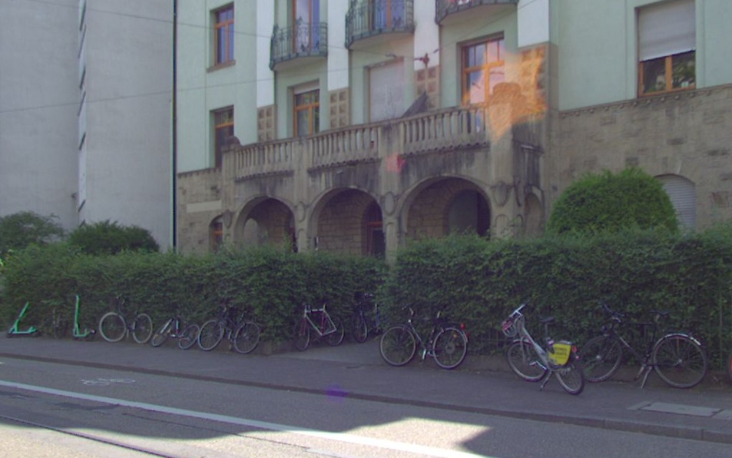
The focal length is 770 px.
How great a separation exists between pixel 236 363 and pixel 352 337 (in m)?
3.47

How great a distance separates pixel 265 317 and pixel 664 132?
363 inches

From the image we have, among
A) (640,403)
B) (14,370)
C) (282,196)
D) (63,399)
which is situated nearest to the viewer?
(640,403)

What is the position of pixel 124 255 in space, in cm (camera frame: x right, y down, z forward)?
(-698, 75, 2210)

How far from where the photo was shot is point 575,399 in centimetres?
958

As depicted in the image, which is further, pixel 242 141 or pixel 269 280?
pixel 242 141

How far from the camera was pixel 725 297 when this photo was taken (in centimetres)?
1004

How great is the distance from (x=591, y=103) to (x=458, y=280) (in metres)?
7.18

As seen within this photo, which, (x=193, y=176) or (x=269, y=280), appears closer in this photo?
(x=269, y=280)

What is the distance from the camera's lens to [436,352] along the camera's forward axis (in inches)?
495

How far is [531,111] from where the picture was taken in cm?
1747

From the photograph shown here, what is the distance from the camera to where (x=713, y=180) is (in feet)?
51.7

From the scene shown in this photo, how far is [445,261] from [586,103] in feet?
22.8

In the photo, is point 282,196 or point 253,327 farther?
point 282,196

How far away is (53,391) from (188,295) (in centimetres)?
615

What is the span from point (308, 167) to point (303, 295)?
5346 millimetres

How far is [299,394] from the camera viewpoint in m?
10.9

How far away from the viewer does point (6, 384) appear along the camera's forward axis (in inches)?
475

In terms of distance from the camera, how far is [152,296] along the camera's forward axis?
18045 millimetres

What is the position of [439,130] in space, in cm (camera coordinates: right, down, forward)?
(169, -219, 1766)

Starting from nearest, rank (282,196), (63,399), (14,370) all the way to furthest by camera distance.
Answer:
(63,399) < (14,370) < (282,196)

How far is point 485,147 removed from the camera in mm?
16995

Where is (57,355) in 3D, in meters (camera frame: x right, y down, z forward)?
(-6.90, 2.75, 16.95)
